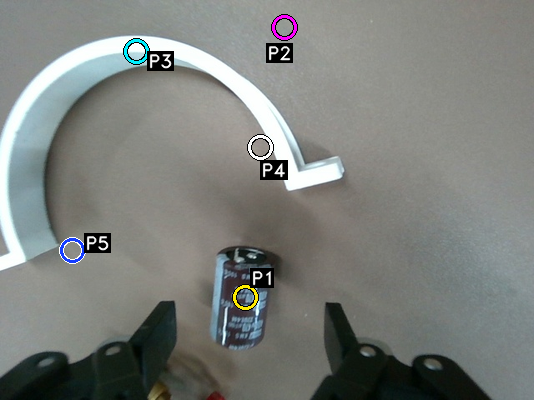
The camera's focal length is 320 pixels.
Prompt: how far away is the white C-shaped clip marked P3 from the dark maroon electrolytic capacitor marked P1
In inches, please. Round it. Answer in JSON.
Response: {"answer_in": 5}

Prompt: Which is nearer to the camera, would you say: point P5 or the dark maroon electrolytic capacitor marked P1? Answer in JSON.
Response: {"answer": "dark maroon electrolytic capacitor marked P1"}

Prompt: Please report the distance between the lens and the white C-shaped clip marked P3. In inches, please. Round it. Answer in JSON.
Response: {"answer_in": 6}

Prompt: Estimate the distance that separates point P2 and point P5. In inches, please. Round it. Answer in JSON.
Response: {"answer_in": 7}

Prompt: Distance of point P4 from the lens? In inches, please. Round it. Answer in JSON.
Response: {"answer_in": 7}

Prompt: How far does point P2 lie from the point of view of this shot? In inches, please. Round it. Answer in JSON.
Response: {"answer_in": 6}

